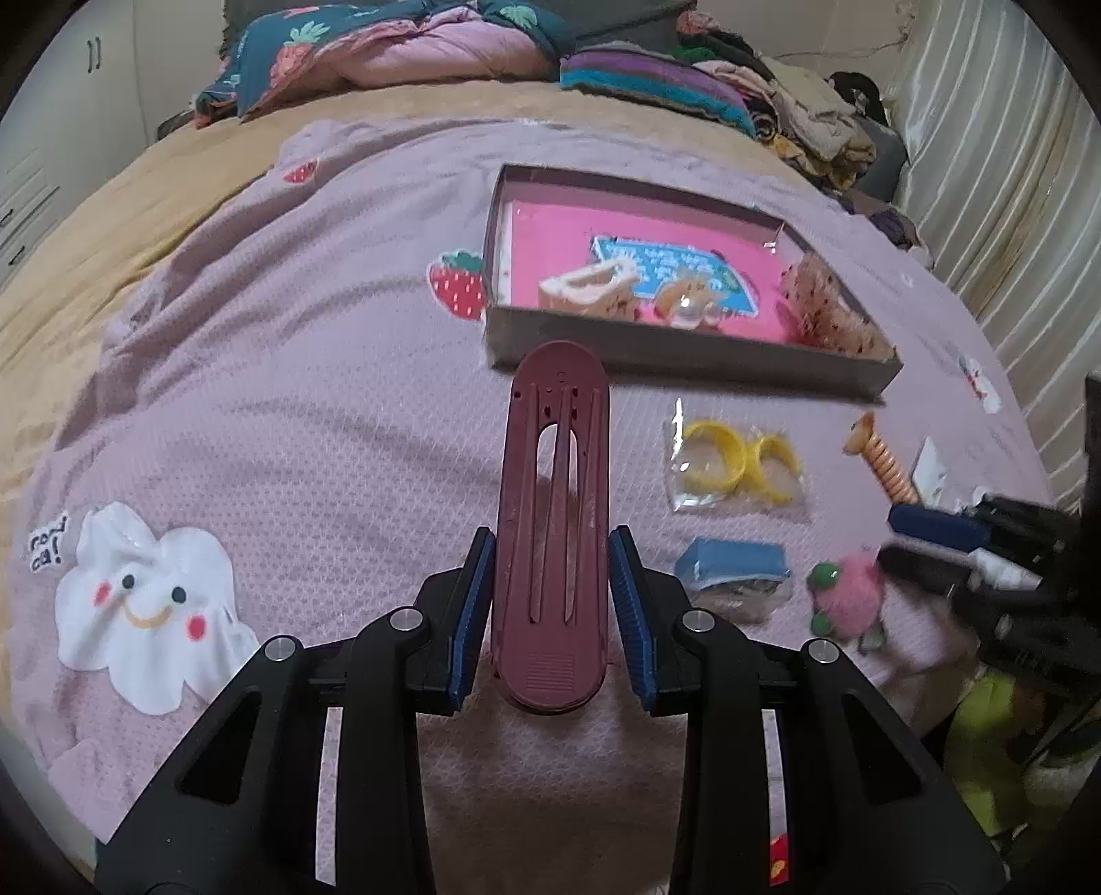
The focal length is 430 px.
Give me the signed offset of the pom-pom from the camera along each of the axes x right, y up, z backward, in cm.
[13.2, -7.0, -14.2]
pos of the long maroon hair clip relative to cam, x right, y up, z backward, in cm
[0.1, -2.0, -11.8]
